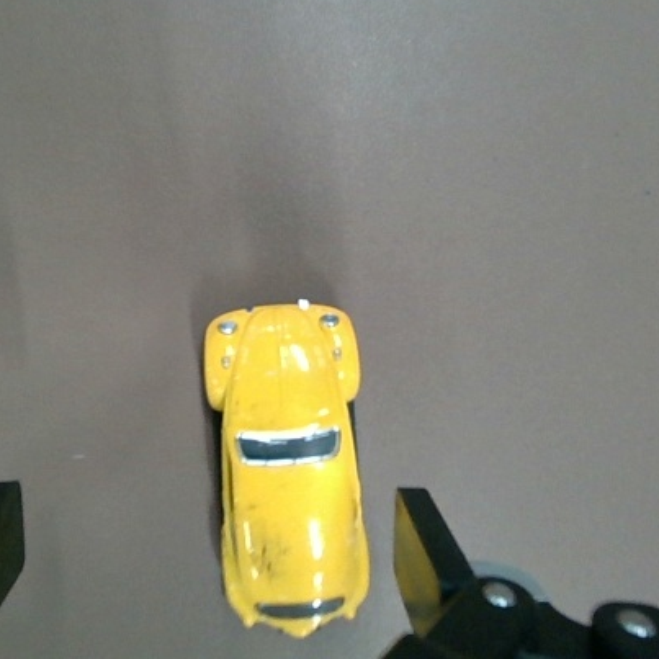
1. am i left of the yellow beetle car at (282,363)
Yes
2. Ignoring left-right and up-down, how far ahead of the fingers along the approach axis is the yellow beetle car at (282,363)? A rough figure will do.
Roughly 2 centimeters
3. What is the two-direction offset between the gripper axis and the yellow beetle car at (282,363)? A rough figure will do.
Right by 2 centimeters / up by 3 centimeters
